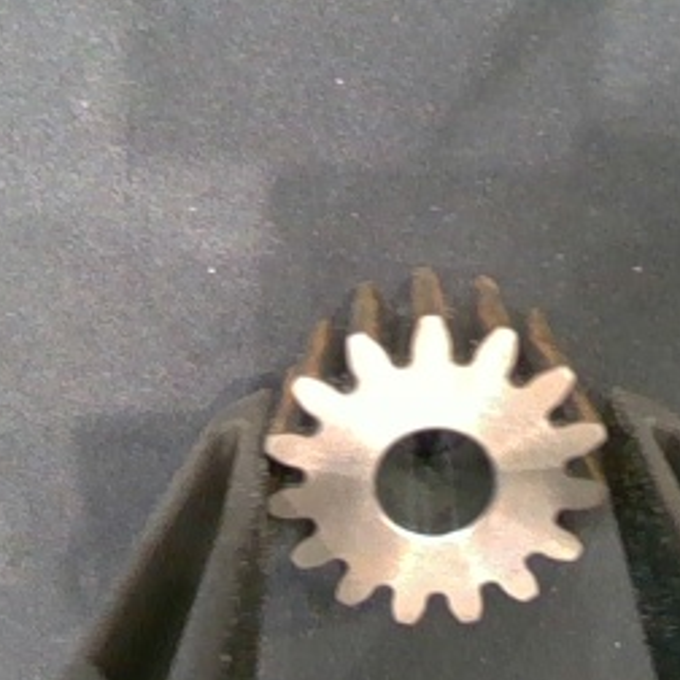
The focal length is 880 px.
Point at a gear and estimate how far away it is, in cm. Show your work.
Location: (427, 398)
Edges: (295, 468), (565, 468)
Size in the image = 565 - 295 = 270 px
Actual size ≈ 3.3 cm
Distance = focal length * actual size / size in the image = 880 * 3.3 / 270 = 10.8 cm
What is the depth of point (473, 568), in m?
0.113
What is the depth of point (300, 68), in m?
0.111
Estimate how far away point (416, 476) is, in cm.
12.0
